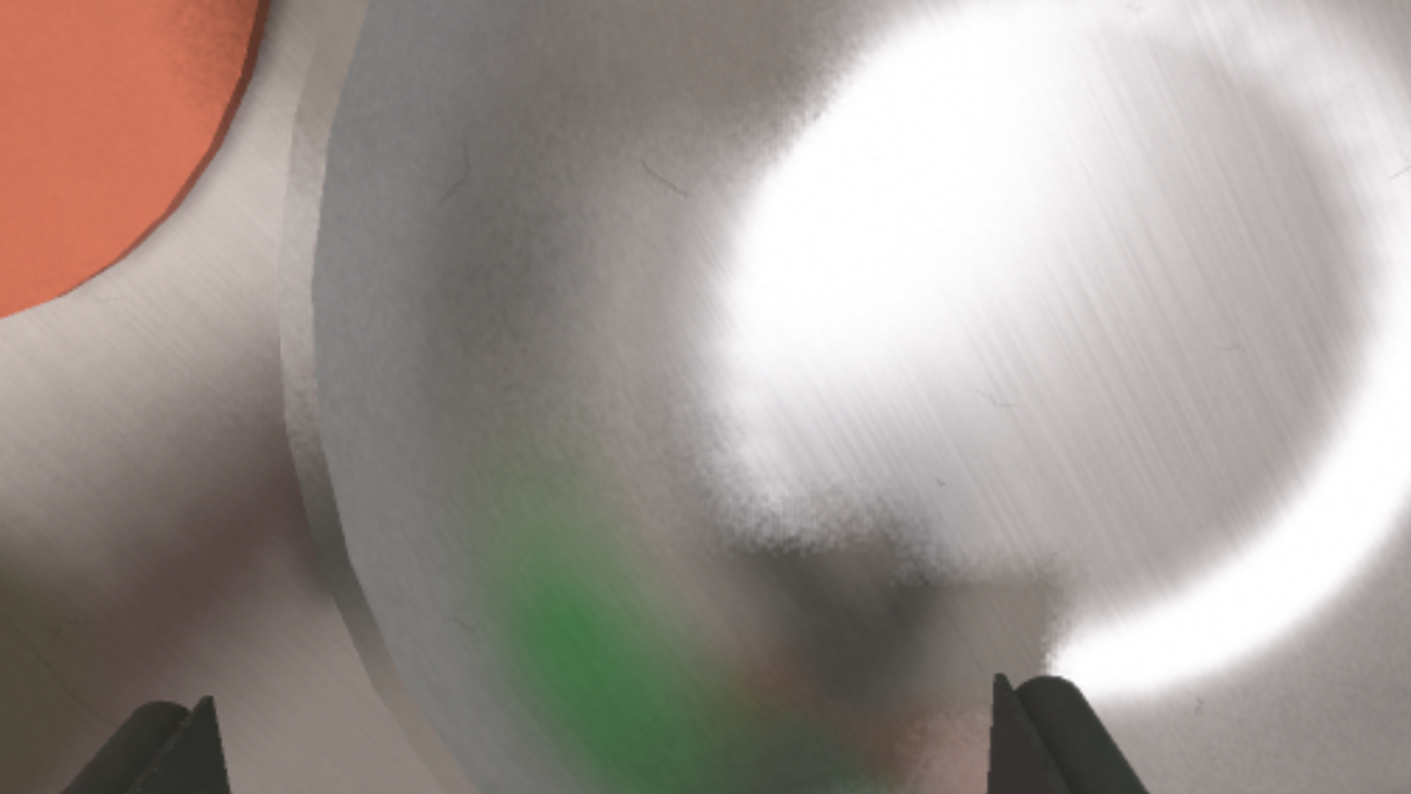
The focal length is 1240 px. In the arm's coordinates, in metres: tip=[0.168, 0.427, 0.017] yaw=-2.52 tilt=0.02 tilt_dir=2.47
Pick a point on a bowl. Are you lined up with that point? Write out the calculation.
Bowl: at (957, 411)
Spot straight below the gripper: (612, 699)
Offset right in the image ≈ 0.040 m
Offset up in the image ≈ 0.029 m
Image right, in the arm's axes = (cos(yaw), sin(yaw)) = (cos(-2.52), sin(-2.52)) = (-0.813, -0.582)
Image up, in the arm's axes = (-sin(yaw), cos(yaw)) = (0.582, -0.813)
Move = offset right × image right + offset up × image up = 0.040 × (-0.813, -0.582) + 0.029 × (0.582, -0.813) = (-0.016, -0.047) m
Goal = tip + move = (0.168, 0.427) + (-0.016, -0.047) = (0.152, 0.380) m
Length of the move = √((-0.016)² + (-0.047)²) = 0.050 m
Lined up (within 0.02 m)? 0.050 ≥ 0.02, so no
